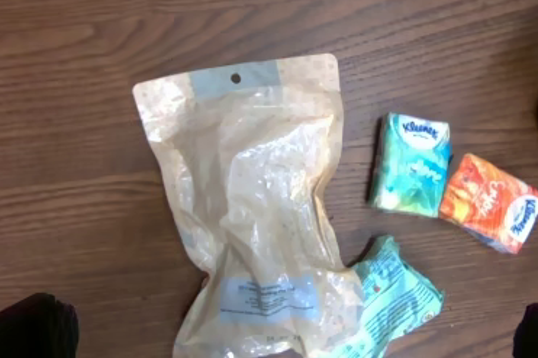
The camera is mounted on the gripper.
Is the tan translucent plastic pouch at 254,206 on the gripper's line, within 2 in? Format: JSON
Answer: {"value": false}
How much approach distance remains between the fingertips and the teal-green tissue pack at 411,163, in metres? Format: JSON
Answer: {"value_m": 0.251}
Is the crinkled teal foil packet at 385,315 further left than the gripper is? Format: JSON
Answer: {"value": false}
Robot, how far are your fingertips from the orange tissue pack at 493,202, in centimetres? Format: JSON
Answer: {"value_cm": 31.3}
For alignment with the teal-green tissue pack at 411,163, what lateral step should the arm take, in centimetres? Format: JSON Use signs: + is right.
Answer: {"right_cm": 9.1}
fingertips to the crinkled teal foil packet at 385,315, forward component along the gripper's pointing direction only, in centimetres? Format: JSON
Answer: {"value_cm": 19.5}
